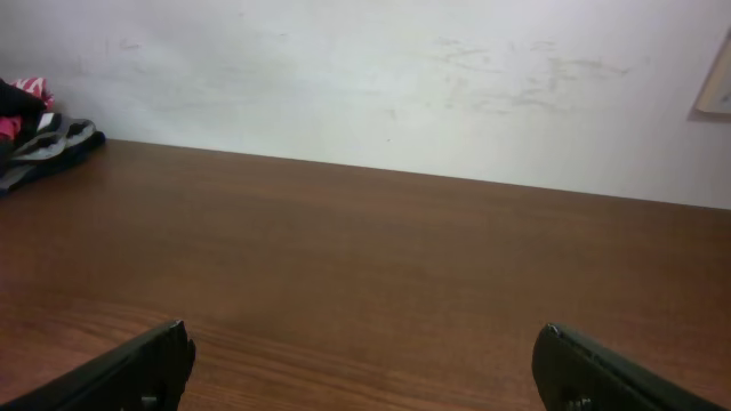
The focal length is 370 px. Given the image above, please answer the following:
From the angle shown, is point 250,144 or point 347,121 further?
point 250,144

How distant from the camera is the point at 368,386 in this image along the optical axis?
0.903 feet

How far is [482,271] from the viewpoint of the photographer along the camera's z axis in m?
0.40

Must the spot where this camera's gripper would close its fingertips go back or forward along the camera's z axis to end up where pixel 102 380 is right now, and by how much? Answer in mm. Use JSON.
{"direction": "back", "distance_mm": 32}

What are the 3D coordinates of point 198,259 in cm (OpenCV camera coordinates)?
(-17.8, 6.0, 40.1)

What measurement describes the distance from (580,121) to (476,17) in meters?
0.21

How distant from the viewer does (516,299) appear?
0.36 metres

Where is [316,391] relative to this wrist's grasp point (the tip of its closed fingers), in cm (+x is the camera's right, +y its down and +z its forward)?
(-3.3, 10.2, 17.5)

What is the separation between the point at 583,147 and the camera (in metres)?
0.56

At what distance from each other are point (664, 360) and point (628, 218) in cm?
26.8

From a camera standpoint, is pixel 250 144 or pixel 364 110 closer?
pixel 364 110

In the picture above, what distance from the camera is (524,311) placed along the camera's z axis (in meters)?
0.35

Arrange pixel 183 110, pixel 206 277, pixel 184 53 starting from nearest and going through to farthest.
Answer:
pixel 206 277 → pixel 184 53 → pixel 183 110

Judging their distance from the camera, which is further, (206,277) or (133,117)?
(133,117)

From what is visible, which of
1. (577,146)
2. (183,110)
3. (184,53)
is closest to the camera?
(577,146)

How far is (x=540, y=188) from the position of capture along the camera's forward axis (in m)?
0.59

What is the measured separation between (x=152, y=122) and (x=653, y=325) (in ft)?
2.58

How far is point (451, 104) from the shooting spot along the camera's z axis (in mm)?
564

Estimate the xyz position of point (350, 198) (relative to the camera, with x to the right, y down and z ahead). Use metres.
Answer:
(-0.017, -0.009, 0.537)

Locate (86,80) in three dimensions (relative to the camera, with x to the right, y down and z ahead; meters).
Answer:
(-0.501, -0.225, 0.665)

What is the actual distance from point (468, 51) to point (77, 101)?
70.8 centimetres

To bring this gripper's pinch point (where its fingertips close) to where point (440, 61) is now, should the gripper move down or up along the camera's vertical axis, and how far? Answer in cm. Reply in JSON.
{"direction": "up", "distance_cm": 24.4}

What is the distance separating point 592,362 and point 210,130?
0.69 m

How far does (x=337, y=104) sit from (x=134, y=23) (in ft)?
1.17

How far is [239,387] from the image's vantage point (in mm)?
270

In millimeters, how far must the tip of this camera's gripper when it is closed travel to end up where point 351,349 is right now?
226

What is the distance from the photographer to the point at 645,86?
501 millimetres
